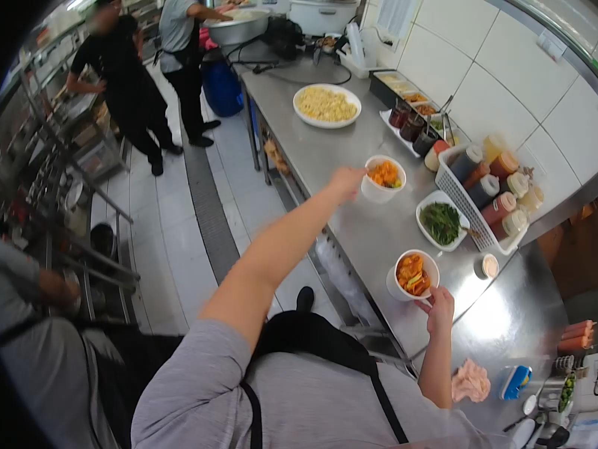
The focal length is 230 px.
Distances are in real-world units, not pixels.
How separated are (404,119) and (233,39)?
1151mm

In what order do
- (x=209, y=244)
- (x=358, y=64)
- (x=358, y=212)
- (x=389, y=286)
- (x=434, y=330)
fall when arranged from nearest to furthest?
(x=434, y=330) < (x=389, y=286) < (x=358, y=212) < (x=358, y=64) < (x=209, y=244)

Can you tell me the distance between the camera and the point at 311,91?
0.724 meters

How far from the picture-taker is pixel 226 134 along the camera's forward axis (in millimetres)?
1939

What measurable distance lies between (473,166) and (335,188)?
0.426m

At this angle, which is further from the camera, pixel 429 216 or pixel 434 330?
pixel 429 216

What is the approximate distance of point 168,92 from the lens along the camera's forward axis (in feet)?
4.223

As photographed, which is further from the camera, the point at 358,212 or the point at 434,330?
the point at 358,212

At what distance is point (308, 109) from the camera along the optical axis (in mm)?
688

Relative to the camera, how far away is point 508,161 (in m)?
0.422

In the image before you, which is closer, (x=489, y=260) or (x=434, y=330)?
(x=434, y=330)

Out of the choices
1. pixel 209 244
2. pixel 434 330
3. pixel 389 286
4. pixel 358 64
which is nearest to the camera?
pixel 434 330

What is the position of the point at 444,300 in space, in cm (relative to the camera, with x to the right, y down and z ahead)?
(28.0, 15.3, 36.8)

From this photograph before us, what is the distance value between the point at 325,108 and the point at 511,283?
0.838 m

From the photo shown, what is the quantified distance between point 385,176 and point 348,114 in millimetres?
290

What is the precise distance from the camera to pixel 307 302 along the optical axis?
1.248 m

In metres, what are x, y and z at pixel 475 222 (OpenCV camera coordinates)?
(0.483, -0.005, 0.498)

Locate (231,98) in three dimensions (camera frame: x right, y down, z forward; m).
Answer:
(-0.621, -1.093, 1.747)

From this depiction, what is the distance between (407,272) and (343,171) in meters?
0.250

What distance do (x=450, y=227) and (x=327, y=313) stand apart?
0.963 meters

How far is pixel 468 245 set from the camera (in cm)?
54.0

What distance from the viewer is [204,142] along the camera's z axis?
5.991ft

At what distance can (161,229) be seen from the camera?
4.830 ft
